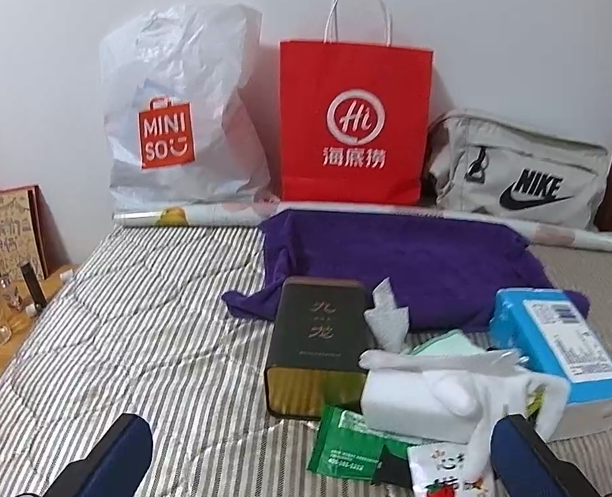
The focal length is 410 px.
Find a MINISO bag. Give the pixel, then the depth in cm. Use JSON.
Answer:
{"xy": [178, 107], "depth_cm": 52.9}

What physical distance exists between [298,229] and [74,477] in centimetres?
49.0

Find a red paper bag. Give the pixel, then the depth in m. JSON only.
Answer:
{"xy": [356, 121], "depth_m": 0.591}

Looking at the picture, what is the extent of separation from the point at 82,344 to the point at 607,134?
3.278 ft

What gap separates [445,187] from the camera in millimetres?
659

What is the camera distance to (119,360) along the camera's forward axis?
0.366 metres

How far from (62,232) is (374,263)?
0.713m

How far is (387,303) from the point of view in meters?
0.339

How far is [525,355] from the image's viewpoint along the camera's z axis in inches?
12.62

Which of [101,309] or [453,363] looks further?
[101,309]

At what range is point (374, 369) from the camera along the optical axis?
0.266 meters

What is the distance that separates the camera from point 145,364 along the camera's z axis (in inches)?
14.29

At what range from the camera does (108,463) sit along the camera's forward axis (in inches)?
3.03

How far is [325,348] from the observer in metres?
0.300

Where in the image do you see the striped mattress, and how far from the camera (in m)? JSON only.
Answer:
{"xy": [145, 358], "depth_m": 0.371}

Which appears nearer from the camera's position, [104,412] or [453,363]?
[453,363]

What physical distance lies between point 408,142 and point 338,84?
140mm

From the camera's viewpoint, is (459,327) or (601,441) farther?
(459,327)

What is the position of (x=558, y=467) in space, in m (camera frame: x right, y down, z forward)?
(0.058, 0.048, 0.069)

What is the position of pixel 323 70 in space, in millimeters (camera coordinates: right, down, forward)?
(24, -262, 558)

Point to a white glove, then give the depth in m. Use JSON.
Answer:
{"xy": [459, 400], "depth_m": 0.232}

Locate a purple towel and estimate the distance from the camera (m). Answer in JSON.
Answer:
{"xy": [403, 259], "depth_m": 0.526}

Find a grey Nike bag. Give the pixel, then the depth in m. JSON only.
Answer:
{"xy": [518, 170], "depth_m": 0.586}
